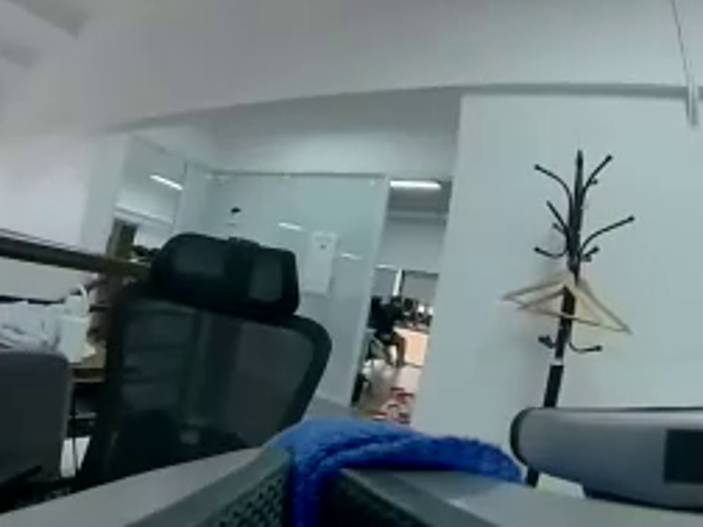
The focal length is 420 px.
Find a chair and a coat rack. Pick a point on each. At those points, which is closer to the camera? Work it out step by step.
Chair: pixel (210, 363), depth: about 94.1 cm
Coat rack: pixel (581, 249), depth: about 135.0 cm
Compare the depths: 94.1 < 135.0
Closer to the camera: chair
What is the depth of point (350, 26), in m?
2.33
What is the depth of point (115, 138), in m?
4.26
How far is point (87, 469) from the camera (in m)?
0.83
